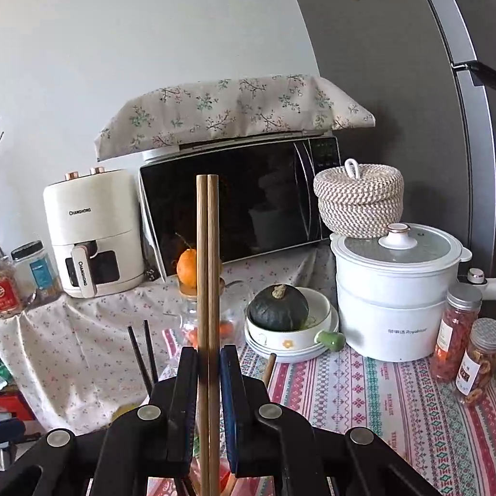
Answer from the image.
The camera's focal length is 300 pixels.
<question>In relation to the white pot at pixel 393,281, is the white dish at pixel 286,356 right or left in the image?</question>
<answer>left</answer>
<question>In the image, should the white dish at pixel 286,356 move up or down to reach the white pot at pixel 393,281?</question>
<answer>up</answer>
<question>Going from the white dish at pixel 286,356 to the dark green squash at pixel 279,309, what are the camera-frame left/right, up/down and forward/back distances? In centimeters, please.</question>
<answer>left: 1.3; up: 7.7; forward: 1.1</answer>
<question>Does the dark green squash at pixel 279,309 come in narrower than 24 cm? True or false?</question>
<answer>True.</answer>
